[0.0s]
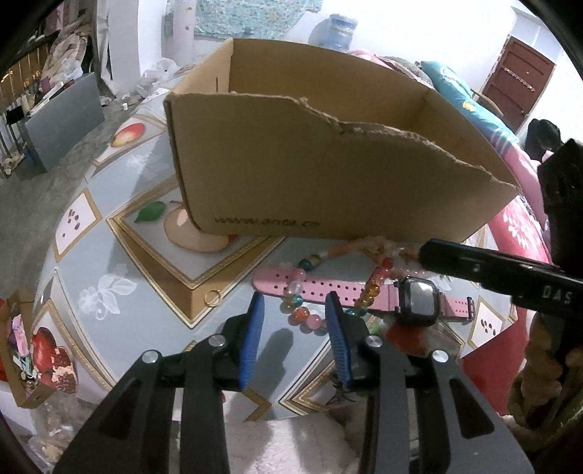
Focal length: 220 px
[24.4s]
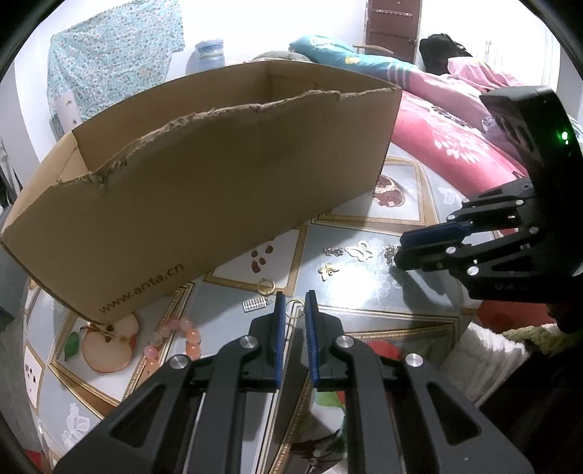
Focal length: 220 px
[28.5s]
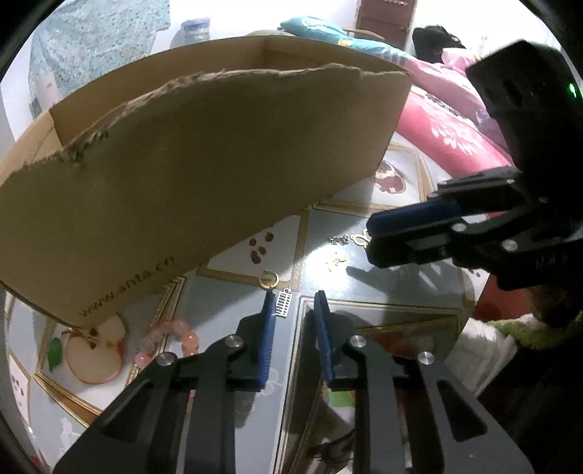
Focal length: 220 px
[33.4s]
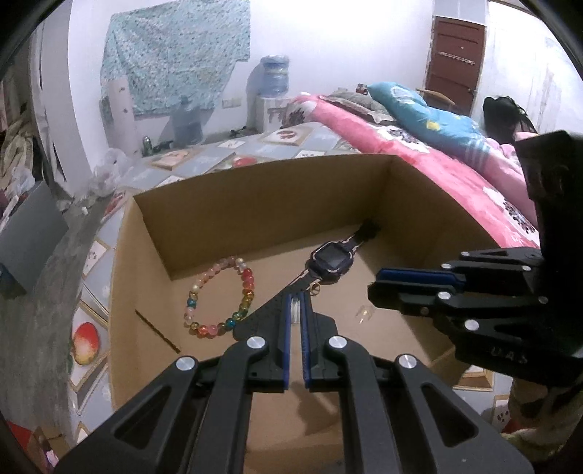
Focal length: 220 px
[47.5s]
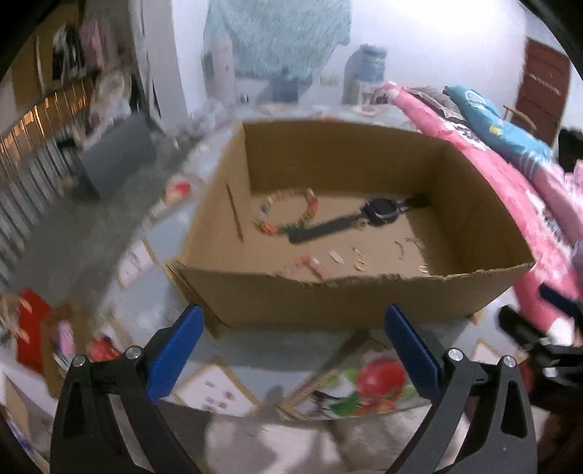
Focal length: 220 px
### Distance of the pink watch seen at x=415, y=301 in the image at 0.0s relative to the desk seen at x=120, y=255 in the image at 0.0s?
23.8 cm.

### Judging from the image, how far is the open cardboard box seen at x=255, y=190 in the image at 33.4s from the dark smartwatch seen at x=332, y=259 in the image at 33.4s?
11.4 cm.

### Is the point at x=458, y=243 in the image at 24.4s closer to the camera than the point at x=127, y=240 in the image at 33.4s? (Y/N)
Y.

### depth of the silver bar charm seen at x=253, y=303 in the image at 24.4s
14.4 cm.

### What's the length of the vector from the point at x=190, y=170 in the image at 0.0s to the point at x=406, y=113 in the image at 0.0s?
32.8 cm.

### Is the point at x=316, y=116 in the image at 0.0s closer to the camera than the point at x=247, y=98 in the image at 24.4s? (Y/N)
Y.

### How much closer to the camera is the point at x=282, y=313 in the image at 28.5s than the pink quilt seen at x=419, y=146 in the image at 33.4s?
39.3 cm.

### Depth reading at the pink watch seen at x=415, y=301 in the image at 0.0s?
15.4 cm.

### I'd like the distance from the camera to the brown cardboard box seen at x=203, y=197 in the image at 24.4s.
11.2 cm.

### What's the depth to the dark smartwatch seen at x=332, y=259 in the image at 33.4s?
25.3 cm.

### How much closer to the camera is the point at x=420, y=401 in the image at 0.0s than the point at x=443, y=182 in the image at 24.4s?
18.2 cm.

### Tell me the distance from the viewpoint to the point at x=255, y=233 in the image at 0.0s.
17.0 cm.

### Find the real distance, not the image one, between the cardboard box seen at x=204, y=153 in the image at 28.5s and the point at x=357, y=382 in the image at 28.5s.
10.3 cm.

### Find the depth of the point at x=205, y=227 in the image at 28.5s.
11.6 cm.

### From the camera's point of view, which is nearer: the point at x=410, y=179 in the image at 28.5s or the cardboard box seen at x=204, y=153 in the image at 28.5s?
The cardboard box seen at x=204, y=153 in the image at 28.5s.

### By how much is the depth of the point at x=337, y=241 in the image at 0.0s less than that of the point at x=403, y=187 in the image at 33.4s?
6.1 cm.

